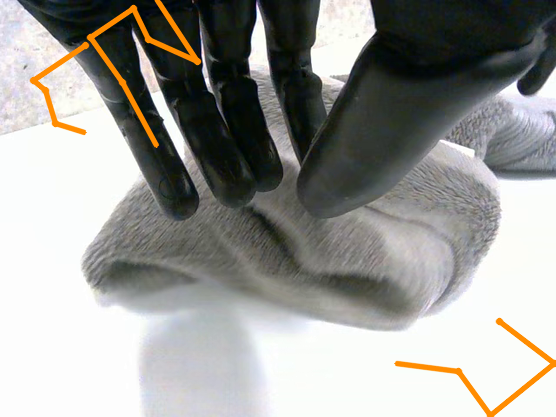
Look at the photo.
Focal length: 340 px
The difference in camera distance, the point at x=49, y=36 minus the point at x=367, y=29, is -318 mm.
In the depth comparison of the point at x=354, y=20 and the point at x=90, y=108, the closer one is the point at x=90, y=108.
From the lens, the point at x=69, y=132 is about 562 mm away.
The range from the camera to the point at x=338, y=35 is 881 mm.
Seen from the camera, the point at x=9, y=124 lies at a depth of 621 mm.
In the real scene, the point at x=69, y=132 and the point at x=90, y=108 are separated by 138 mm, point to point.
